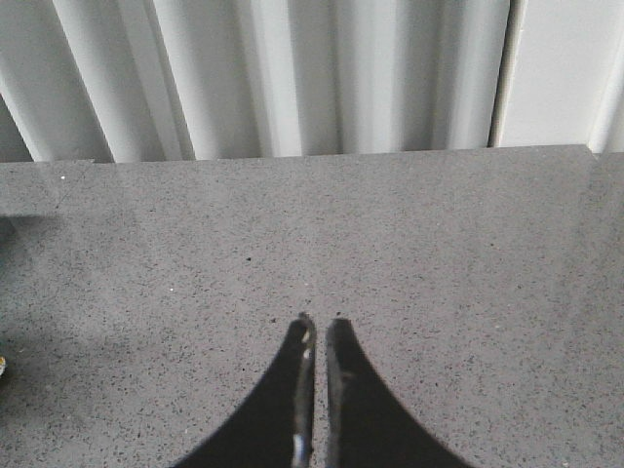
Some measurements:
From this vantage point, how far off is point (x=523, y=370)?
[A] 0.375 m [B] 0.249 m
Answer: [A] 0.375 m
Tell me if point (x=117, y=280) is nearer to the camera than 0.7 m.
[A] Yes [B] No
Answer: [A] Yes
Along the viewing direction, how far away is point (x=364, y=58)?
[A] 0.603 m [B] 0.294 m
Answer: [A] 0.603 m
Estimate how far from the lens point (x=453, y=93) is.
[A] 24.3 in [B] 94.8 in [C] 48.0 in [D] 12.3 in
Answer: [A] 24.3 in
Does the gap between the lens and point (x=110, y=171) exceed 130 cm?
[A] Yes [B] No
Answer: [B] No
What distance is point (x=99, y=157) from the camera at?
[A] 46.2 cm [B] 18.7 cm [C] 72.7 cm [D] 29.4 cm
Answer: [C] 72.7 cm
